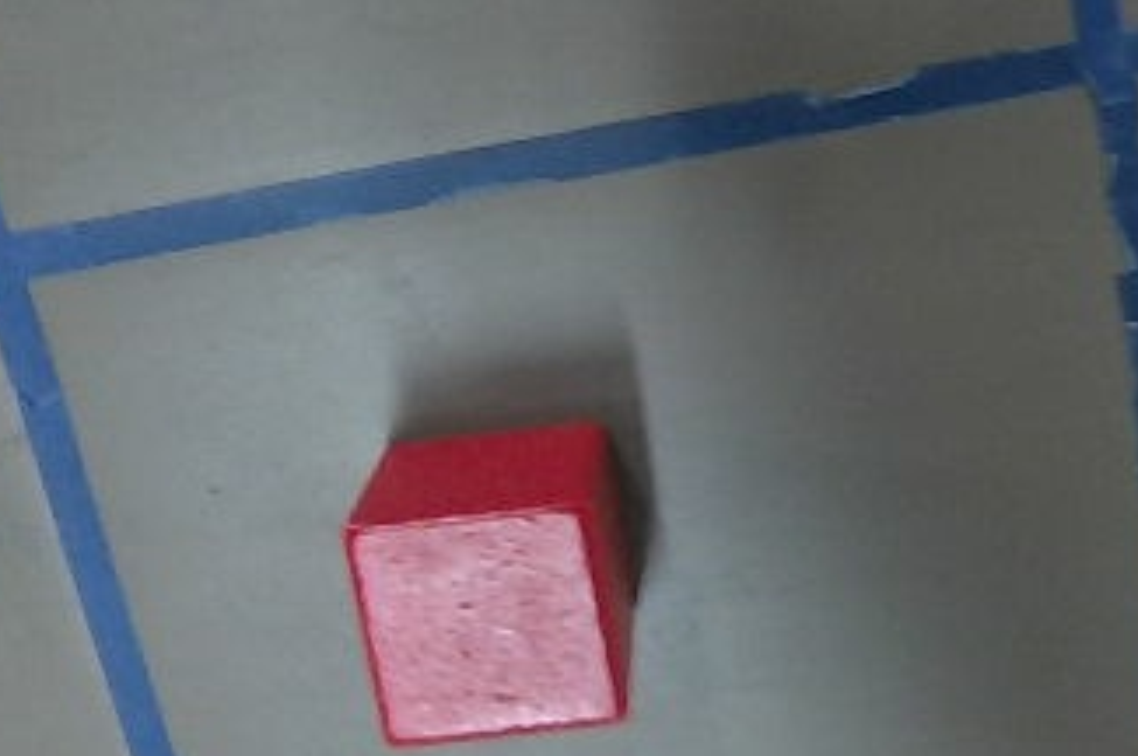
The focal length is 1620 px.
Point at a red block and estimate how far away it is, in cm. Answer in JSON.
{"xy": [488, 544], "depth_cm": 31.1}
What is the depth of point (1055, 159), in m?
0.345
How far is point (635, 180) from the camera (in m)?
0.343
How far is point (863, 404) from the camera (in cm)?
35.8
